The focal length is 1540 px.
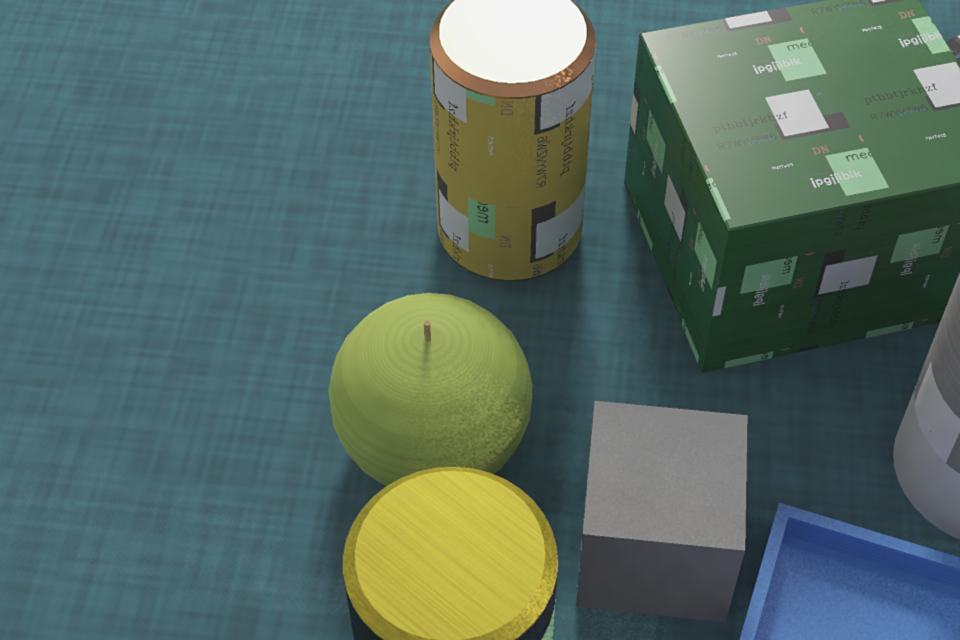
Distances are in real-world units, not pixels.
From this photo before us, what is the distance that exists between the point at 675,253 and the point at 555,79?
0.107 m

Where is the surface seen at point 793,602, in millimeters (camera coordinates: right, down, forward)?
(120, 108, 588)

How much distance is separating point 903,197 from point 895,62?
7.3cm

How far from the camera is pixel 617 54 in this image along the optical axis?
0.773 metres

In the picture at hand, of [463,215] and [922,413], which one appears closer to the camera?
[922,413]

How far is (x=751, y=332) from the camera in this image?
639 mm

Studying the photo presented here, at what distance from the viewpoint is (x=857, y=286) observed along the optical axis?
2.072 feet

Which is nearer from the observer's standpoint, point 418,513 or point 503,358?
point 418,513

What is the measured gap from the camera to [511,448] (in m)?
0.593

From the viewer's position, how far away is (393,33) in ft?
2.571

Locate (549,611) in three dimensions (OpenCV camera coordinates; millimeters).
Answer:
(21, 89, 471)

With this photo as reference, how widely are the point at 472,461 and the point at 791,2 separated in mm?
349

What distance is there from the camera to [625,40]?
779mm

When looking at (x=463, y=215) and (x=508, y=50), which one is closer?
(x=508, y=50)

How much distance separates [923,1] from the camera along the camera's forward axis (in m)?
0.795

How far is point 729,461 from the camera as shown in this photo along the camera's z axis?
1.845 ft

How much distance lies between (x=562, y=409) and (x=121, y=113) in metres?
0.273
